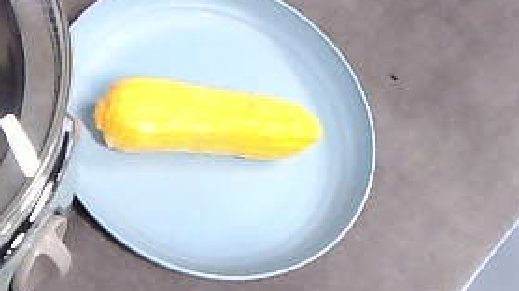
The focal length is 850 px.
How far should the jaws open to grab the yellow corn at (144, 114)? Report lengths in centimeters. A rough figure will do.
Approximately 4 centimeters.
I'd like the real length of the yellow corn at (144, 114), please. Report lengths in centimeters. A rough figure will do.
Approximately 13 centimeters.
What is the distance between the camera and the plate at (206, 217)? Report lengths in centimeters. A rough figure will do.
Approximately 49 centimeters.
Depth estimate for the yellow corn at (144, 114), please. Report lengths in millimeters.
Approximately 471 millimeters.
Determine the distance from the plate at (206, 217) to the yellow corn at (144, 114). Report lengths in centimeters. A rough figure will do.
Approximately 7 centimeters.
